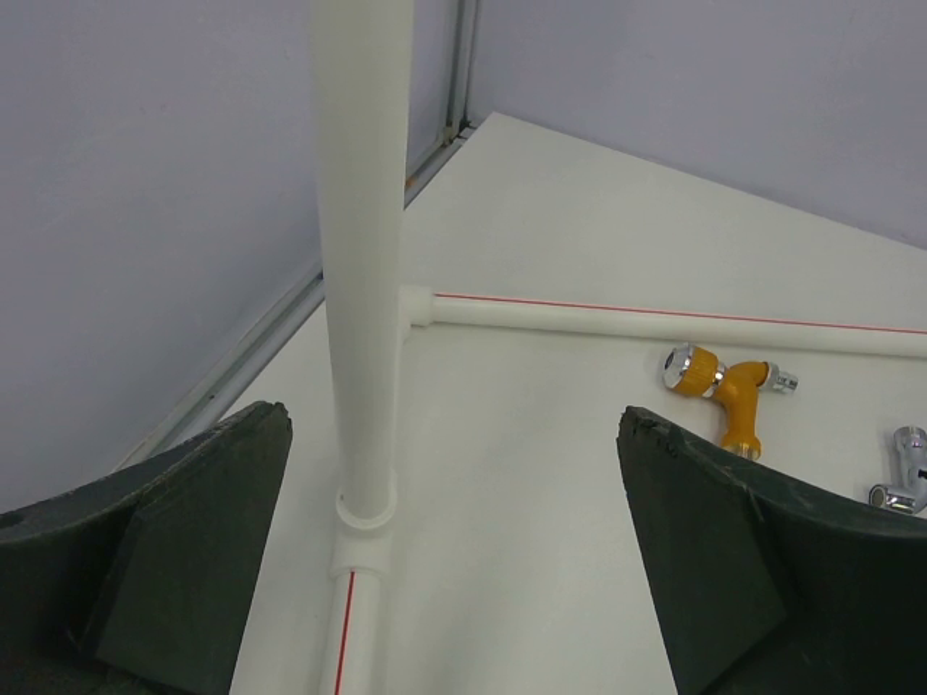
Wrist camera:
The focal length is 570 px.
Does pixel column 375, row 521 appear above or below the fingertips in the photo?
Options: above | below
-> below
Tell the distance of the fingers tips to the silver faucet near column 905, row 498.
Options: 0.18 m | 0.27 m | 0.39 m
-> 0.39 m
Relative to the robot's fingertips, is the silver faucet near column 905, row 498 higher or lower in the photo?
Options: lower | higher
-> lower
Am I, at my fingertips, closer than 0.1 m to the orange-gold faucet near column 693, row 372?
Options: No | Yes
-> No
